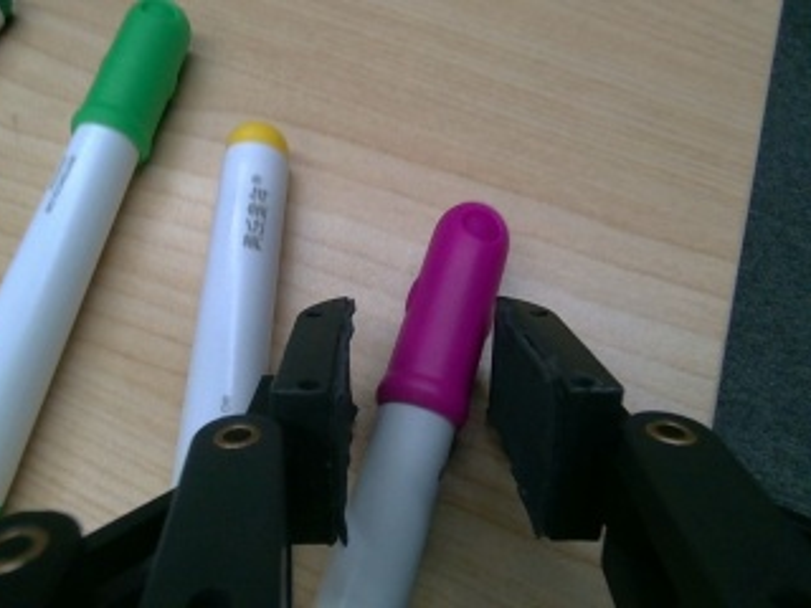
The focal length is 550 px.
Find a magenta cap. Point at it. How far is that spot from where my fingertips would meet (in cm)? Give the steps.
Where the fingertips would meet: pixel (420, 336), depth ≈ 11.2 cm
Magenta cap: pixel (427, 381), depth ≈ 10.2 cm
Ahead = object depth − fingertip depth = 10.2 − 11.2 = -1.0 cm
Right of the fingertips ≈ 0.0 cm
Down from the fingertips ≈ 0.8 cm
Straight-line distance = √(ahead² + right² + down²) = √((-1.0)² + 0.0² + 0.8²) = 1.3 cm
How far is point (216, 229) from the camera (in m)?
0.120
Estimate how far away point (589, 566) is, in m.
0.102
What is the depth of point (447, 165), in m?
0.140
